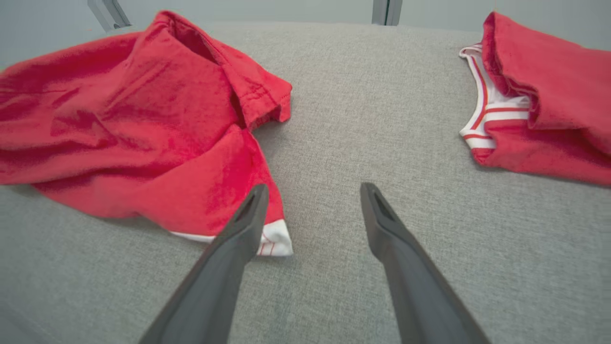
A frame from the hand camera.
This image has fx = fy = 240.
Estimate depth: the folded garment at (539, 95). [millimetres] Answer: 145 millimetres
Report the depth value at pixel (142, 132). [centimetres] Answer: 16.4 centimetres
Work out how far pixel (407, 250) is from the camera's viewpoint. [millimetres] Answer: 73 millimetres
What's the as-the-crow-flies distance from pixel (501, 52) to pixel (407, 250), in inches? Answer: 9.3 inches
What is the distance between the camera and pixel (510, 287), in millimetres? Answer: 125 millimetres
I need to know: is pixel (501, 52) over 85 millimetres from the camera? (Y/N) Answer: Y
